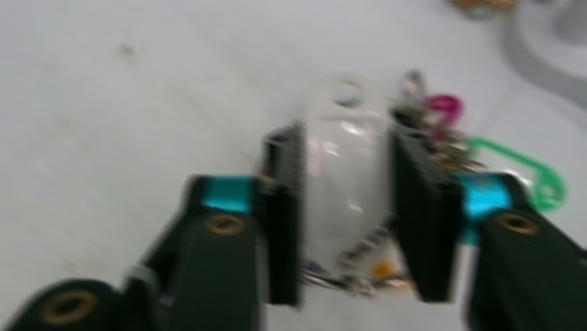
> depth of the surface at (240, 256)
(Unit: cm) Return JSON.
{"result_cm": 6.3}
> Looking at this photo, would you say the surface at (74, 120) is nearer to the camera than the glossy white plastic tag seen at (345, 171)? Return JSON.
{"result": false}
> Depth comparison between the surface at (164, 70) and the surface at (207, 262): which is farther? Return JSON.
{"result": "surface at (164, 70)"}
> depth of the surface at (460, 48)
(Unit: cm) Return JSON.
{"result_cm": 20.1}
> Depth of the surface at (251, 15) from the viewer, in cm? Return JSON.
{"result_cm": 21.9}
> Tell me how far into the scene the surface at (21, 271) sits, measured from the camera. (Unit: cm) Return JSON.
{"result_cm": 17.9}
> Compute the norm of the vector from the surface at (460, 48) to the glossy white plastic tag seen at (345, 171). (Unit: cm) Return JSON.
{"result_cm": 14.3}
